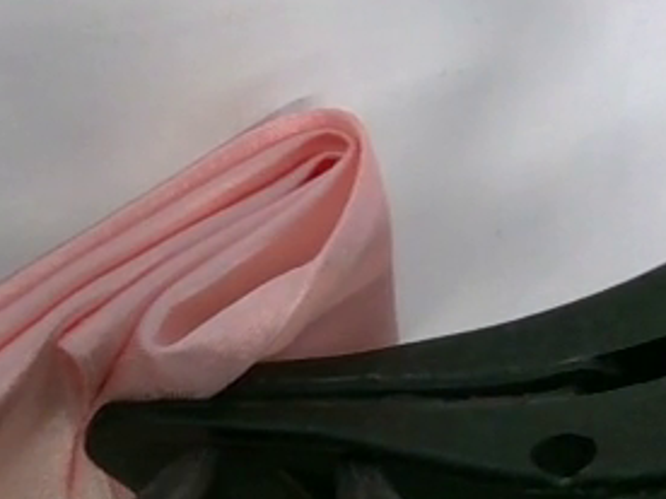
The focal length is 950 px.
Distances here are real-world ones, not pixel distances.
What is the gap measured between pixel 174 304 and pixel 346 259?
0.034 m

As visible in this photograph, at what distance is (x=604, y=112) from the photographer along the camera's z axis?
0.287m

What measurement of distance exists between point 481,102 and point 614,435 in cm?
12.5

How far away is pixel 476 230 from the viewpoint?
9.80 inches

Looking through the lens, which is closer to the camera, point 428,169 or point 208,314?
point 208,314

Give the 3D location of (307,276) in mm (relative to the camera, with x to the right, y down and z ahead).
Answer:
(-4, 5, 167)

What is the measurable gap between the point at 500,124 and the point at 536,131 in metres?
0.020

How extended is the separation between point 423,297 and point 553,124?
6.6 centimetres

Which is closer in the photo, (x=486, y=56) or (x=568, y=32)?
(x=486, y=56)

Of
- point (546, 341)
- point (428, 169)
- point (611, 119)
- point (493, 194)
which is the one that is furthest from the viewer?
point (611, 119)

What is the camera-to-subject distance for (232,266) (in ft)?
0.537

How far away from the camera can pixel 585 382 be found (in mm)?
140

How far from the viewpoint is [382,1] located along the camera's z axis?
0.198 metres

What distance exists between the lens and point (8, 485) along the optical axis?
0.154 meters

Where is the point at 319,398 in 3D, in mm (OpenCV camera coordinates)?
(-2, 24, 150)

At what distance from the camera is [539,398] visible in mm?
138

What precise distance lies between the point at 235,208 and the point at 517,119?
105 mm

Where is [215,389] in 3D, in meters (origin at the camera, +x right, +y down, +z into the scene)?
(-0.020, 0.023, 0.156)

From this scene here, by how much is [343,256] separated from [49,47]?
6.2 cm

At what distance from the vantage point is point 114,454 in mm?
156

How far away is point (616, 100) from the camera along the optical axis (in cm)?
29.2

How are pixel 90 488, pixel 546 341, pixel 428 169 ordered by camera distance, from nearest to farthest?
1. pixel 546 341
2. pixel 90 488
3. pixel 428 169

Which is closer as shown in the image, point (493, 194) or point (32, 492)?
point (32, 492)
